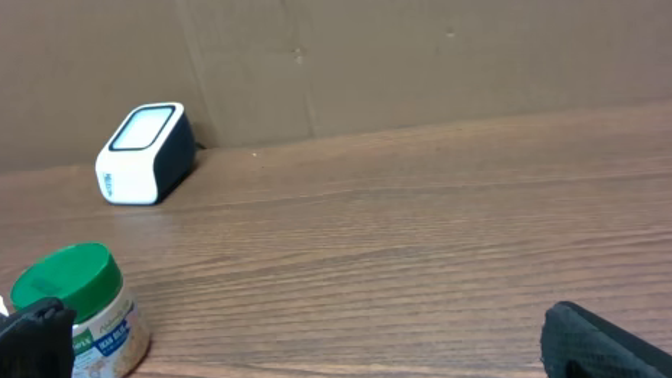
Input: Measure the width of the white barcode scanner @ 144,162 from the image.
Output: roughly 14.1 centimetres
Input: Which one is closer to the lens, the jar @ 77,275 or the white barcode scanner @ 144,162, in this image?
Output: the jar
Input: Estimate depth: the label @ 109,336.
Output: roughly 31.7 centimetres
